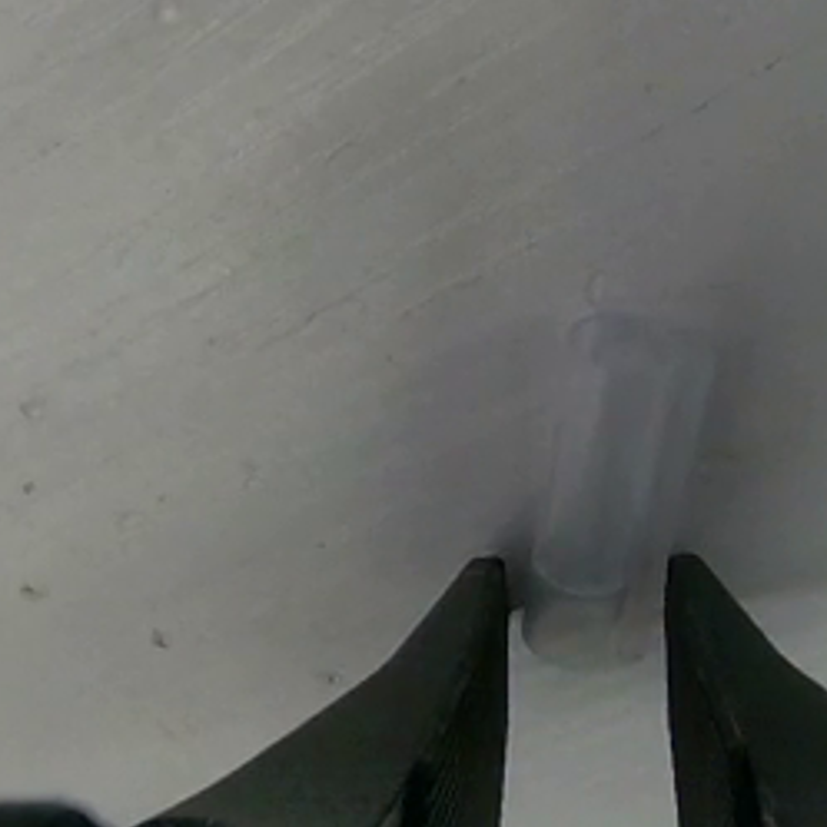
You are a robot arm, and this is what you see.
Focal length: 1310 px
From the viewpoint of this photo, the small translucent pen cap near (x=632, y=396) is 14 cm away.
